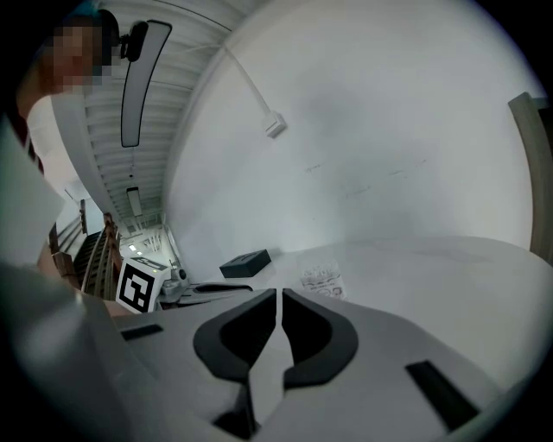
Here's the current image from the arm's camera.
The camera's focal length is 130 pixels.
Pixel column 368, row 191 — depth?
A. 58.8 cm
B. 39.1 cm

B

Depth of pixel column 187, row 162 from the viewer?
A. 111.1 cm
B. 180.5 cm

A

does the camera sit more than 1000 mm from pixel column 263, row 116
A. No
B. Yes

A

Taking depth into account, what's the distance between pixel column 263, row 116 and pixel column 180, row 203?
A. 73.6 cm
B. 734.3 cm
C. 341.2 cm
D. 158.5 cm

D

